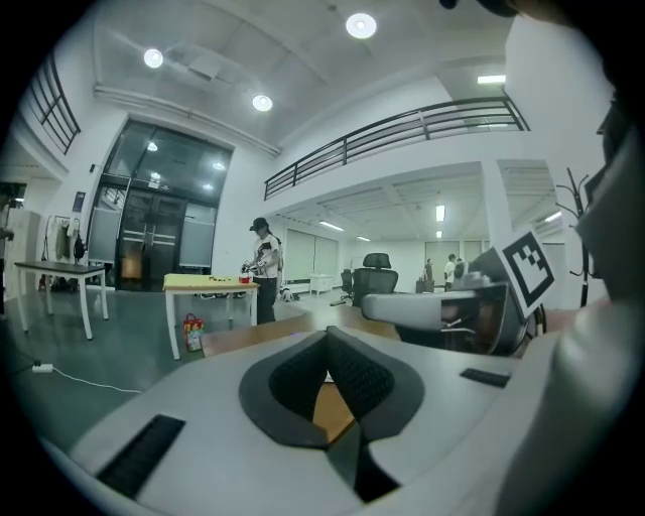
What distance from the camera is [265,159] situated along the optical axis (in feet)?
14.210

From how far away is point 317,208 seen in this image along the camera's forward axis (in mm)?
3833

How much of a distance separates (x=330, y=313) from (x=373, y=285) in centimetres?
87.4

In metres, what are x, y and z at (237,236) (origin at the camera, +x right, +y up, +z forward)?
(-2.492, 0.572, 3.938)

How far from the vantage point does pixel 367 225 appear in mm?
4995

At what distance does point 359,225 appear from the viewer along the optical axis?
5049 mm

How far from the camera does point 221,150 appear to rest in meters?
3.427

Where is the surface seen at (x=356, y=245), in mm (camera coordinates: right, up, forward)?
(1257, 450, 6073)

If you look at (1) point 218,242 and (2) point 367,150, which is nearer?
(2) point 367,150

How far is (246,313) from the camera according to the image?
2.565 m

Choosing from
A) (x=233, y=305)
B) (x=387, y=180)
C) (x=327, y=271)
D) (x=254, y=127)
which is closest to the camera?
(x=387, y=180)

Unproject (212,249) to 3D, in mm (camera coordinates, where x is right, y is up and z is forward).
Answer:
(-3080, 191, 3580)

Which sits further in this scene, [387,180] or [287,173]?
[287,173]

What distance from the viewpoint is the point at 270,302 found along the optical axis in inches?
78.88

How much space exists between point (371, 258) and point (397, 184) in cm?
176.5

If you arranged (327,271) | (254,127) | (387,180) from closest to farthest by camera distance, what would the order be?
(387,180), (254,127), (327,271)

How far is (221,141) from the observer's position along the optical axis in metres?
3.231

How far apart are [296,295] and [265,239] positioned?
306.6 centimetres

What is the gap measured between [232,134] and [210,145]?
0.723 m

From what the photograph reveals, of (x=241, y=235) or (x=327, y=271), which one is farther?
(x=327, y=271)

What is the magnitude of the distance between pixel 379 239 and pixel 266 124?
543.1 centimetres

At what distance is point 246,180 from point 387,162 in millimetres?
3951

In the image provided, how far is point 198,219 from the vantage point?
328.7 centimetres
